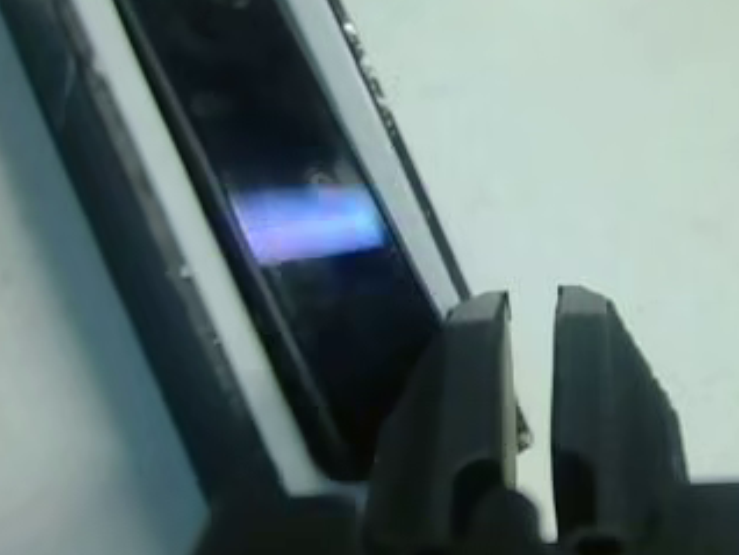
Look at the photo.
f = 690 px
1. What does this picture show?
A dark two-jawed gripper is next to a long, glossy black object with pale and dark edges, lying at a slant on a pale surface.
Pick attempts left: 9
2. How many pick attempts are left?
There are 9 pick attempts left.
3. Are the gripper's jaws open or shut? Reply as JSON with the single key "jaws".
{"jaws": "open"}
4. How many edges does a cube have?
12 edges
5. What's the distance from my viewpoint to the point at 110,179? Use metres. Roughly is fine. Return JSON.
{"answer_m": 0.11}
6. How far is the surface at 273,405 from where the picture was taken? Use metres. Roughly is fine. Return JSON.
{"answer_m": 0.10}
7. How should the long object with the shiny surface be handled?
Grip it gently by its edges so the glossy surface doesn't get scratched.
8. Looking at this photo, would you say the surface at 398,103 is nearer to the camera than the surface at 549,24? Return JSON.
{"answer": true}
